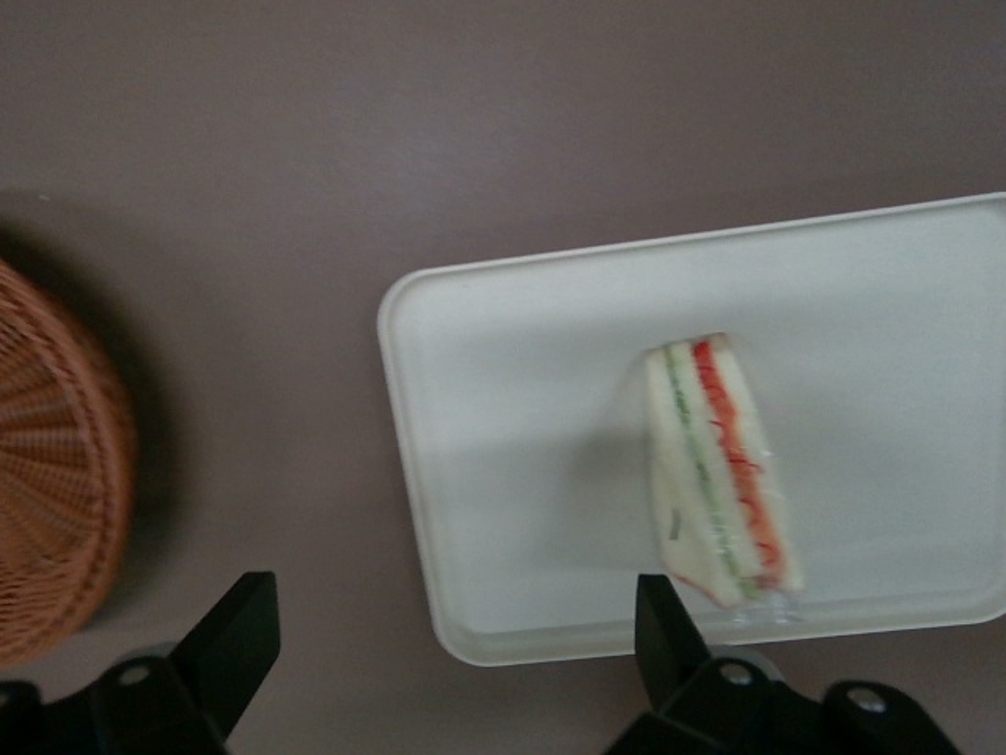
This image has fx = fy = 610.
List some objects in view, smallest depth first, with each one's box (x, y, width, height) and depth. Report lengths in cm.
wrapped sandwich: [646, 333, 157, 274]; 30.2 cm
white plastic tray: [379, 193, 627, 471]; 35.4 cm
brown wicker basket: [0, 263, 135, 404]; 37.7 cm

